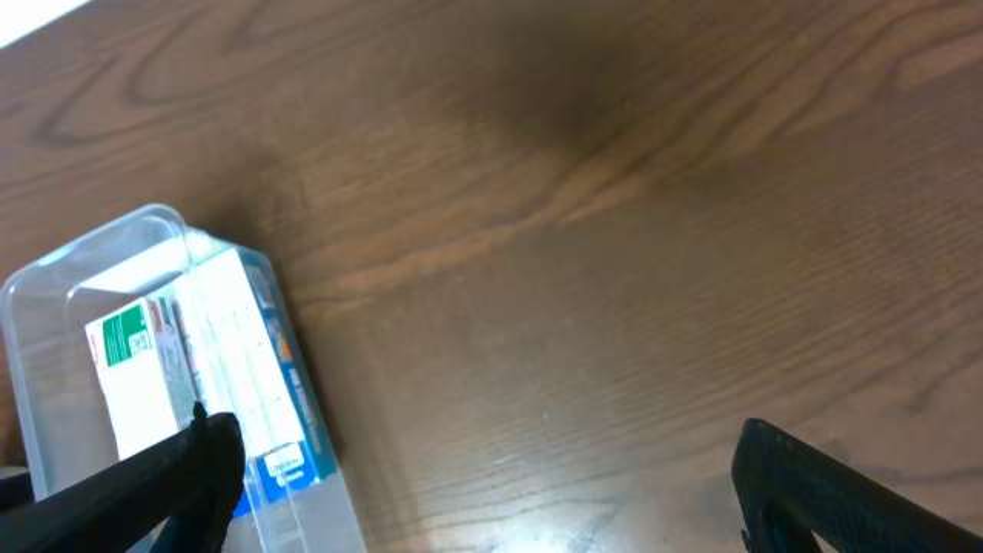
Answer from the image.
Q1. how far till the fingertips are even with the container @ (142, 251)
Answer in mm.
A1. 207 millimeters forward.

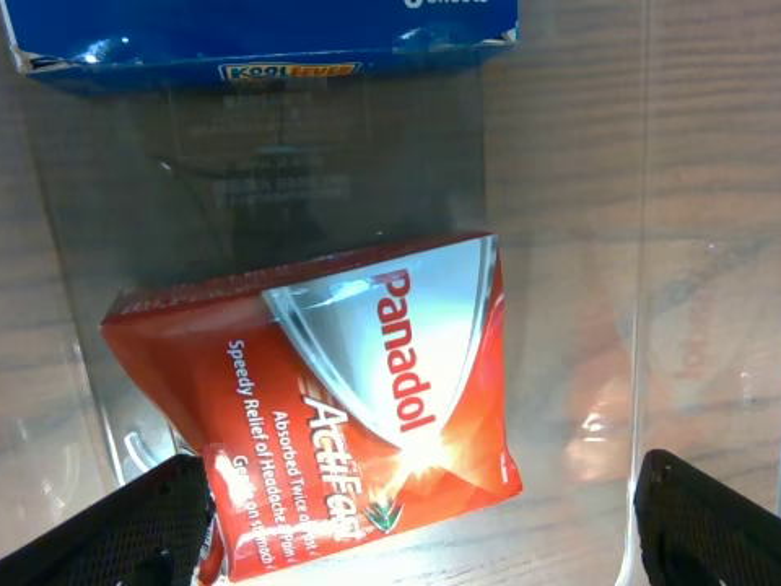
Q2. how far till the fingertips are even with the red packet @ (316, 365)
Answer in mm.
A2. 23 millimeters forward.

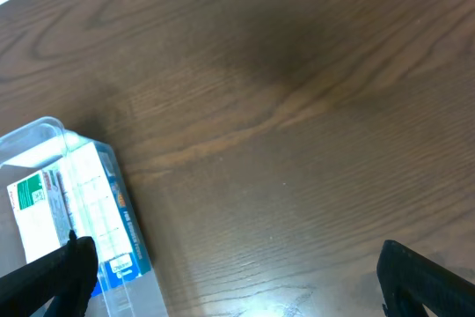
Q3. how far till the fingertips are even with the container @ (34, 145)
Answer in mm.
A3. 208 millimeters forward.

